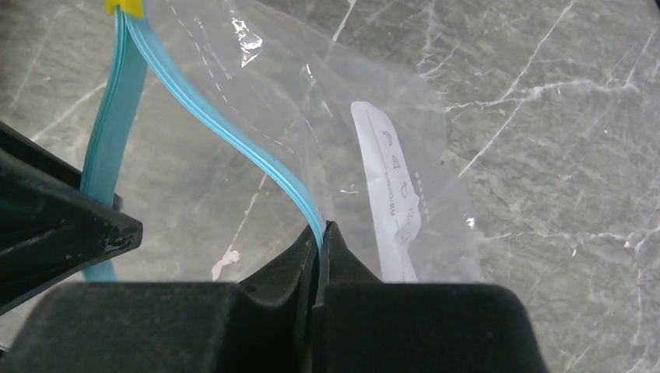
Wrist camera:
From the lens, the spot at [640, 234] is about 0.393 metres away.
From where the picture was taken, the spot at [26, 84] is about 0.282 metres away.
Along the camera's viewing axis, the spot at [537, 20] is 0.399 metres out.
